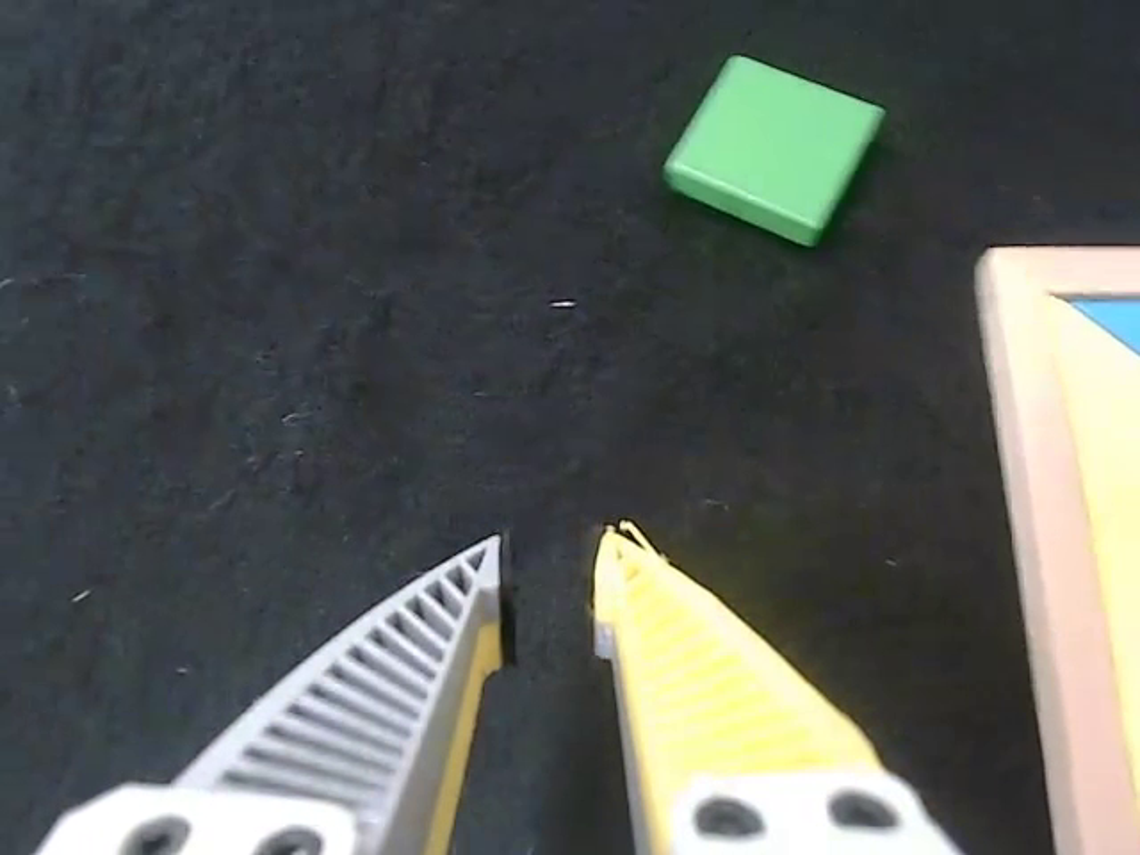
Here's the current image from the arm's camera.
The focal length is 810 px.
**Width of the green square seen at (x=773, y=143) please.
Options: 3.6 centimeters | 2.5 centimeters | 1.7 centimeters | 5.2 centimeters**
3.6 centimeters

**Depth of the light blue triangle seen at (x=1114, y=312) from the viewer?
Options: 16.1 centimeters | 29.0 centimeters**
16.1 centimeters

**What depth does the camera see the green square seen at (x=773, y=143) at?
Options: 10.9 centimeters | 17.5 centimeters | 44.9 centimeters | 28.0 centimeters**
17.5 centimeters

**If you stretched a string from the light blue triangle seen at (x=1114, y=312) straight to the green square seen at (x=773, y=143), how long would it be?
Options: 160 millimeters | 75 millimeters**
75 millimeters

